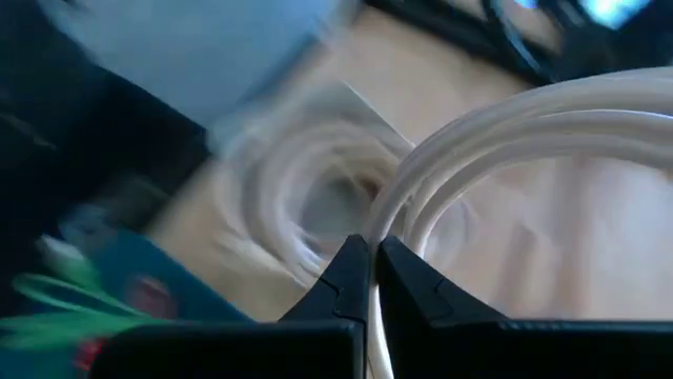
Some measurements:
sensor-to-point at (x=201, y=319) distance:
251 mm
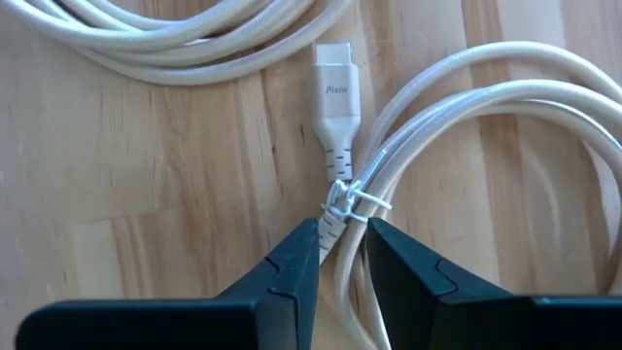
sensor-to-white plug at (x=334, y=92) distance:
125 mm
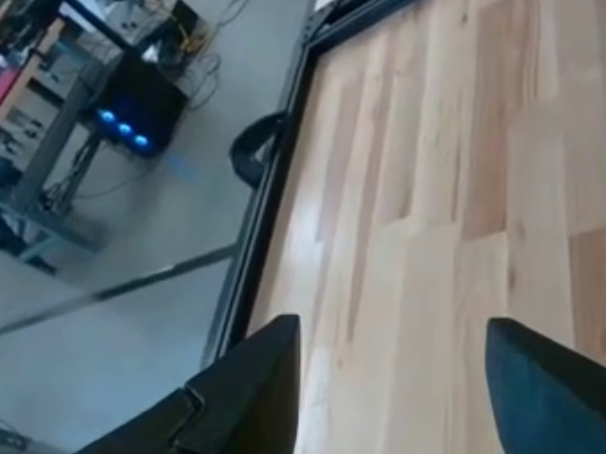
sensor-to-point at (x=263, y=290) distance:
603 mm
